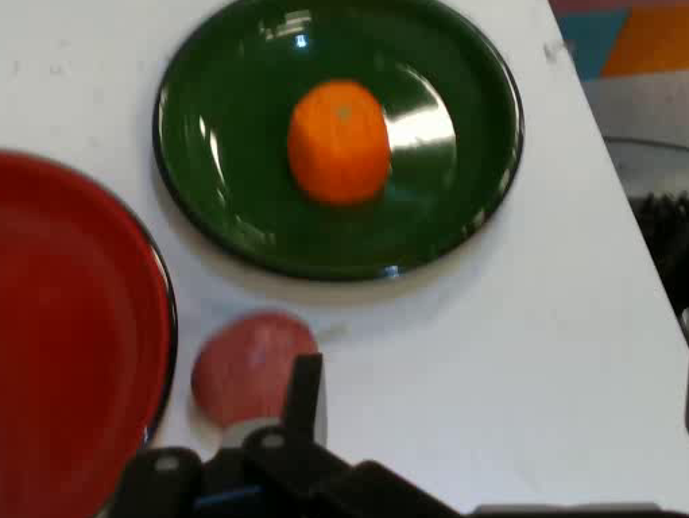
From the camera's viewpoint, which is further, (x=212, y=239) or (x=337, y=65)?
(x=337, y=65)

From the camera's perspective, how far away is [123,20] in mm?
565

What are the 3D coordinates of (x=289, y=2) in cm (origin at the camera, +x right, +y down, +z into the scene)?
(-3.7, -17.3, 54.6)

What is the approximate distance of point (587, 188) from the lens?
504mm

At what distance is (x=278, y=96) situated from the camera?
0.532 metres

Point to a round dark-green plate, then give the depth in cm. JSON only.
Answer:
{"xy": [231, 181], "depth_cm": 50.0}

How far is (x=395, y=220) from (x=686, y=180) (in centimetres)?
94.0

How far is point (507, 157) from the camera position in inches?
19.10

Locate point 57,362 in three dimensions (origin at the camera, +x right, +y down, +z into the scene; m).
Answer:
(-0.153, 0.055, 0.441)

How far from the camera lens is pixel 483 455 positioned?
0.426 m

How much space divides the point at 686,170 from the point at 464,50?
2.897ft

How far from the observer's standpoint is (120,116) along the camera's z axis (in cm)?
52.7

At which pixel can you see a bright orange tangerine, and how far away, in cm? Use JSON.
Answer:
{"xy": [340, 139], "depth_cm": 46.2}

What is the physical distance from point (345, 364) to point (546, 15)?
297 mm

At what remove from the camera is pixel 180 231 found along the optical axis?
488 mm

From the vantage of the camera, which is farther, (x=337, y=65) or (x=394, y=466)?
(x=337, y=65)

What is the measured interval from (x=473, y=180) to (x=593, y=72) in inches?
34.70

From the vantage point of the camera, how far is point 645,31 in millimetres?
1211

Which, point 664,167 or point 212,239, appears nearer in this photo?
point 212,239
